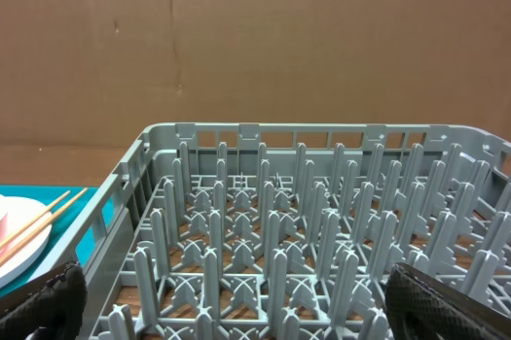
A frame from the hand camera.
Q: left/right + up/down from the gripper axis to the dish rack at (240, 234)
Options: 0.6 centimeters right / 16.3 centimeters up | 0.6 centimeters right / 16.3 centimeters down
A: 0.6 centimeters right / 16.3 centimeters down
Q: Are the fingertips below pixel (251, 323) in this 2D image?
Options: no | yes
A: no
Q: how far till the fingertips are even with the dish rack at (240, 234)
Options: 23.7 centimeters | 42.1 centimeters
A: 23.7 centimeters
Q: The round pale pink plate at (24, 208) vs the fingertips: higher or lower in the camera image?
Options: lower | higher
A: higher
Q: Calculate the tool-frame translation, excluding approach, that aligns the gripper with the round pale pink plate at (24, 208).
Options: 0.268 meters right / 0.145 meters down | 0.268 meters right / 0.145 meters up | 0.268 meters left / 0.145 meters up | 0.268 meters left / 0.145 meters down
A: 0.268 meters left / 0.145 meters down
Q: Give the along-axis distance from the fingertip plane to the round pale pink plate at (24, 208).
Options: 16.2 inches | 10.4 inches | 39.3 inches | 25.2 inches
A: 10.4 inches
